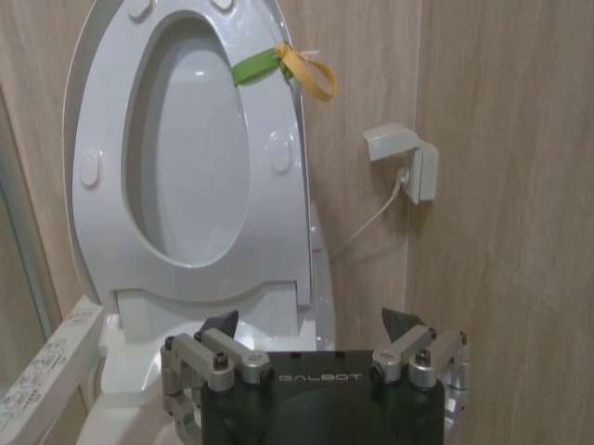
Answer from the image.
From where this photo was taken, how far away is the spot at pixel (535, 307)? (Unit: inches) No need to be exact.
16in.
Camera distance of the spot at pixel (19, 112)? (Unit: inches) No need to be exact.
31in.
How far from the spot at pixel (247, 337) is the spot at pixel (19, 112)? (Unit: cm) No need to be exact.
78cm.
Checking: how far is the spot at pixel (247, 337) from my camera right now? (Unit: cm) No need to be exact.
54cm.
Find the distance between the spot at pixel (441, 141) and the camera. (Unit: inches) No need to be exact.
26in.
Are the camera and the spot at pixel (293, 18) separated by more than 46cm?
Yes.
